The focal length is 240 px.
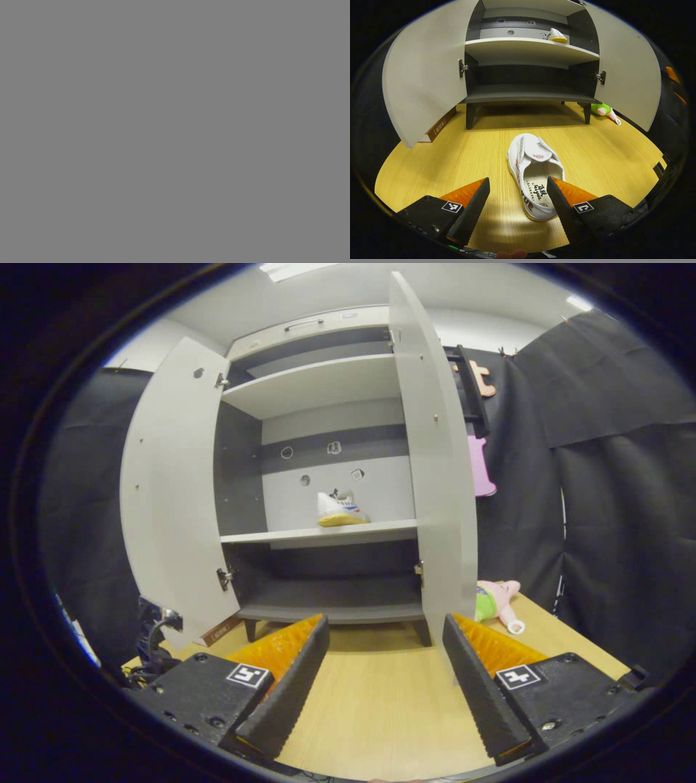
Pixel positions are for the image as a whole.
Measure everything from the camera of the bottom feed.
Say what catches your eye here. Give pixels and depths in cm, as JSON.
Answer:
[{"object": "small plush toy", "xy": [495, 601], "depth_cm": 49.5}]

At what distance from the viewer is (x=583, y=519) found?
60.6 centimetres

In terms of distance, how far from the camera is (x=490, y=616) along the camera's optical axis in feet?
1.58

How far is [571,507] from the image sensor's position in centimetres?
67.6

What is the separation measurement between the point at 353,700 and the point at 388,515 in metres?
0.58

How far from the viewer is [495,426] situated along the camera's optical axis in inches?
32.71

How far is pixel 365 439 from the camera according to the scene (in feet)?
2.30

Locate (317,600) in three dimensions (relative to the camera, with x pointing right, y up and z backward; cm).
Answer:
(-8.0, -21.7, -54.7)

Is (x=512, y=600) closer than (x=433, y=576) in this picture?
No

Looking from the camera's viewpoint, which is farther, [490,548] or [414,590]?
[490,548]

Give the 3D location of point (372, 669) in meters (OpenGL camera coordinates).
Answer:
(0.036, -0.352, -0.397)

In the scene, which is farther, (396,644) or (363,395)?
(363,395)

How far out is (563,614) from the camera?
2.328ft

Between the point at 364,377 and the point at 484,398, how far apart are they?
729 millimetres

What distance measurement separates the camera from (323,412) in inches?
28.39

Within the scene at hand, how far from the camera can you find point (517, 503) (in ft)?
2.71

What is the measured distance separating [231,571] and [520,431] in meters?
1.30

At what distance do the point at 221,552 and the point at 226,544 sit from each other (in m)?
0.03
